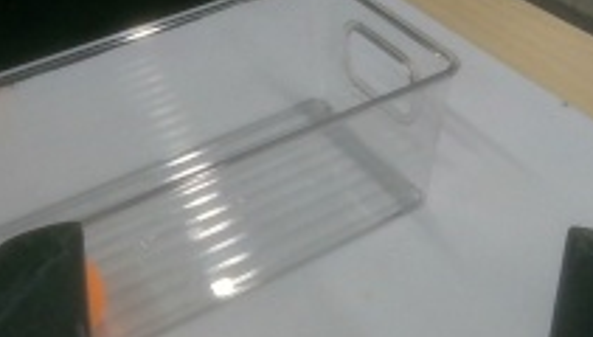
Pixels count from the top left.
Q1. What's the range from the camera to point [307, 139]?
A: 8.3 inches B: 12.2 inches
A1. A

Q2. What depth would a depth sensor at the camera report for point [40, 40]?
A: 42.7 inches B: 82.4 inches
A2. A

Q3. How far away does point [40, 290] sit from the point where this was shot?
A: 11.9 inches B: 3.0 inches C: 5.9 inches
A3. B

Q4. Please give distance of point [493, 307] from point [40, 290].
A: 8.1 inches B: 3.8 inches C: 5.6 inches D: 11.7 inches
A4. A

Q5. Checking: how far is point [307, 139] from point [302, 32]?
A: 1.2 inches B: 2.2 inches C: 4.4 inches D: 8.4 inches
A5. C

